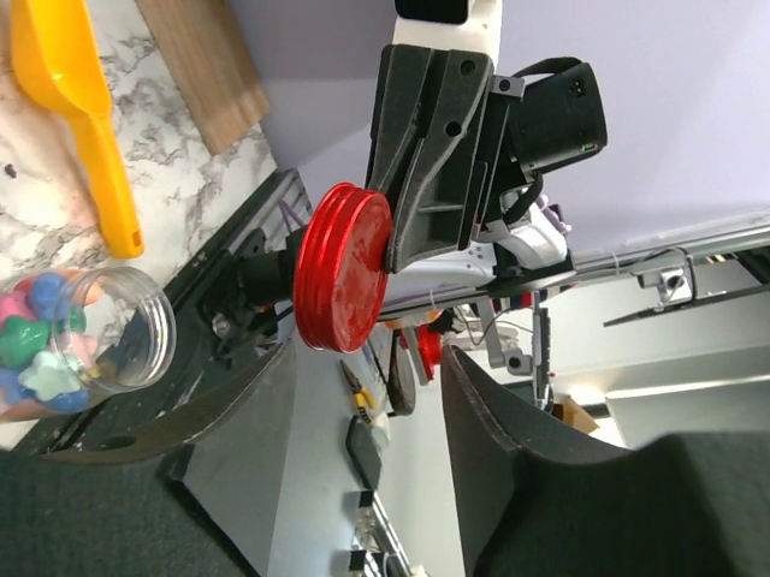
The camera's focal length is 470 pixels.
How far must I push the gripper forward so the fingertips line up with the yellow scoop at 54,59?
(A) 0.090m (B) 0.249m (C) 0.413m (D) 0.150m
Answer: B
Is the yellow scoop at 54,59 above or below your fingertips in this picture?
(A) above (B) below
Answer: A
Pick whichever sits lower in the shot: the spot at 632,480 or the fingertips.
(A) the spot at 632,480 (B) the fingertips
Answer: A
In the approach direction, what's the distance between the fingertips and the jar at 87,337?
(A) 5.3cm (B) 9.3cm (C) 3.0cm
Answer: A
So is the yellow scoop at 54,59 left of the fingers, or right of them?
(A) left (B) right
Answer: A
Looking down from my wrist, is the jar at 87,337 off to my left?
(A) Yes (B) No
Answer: A
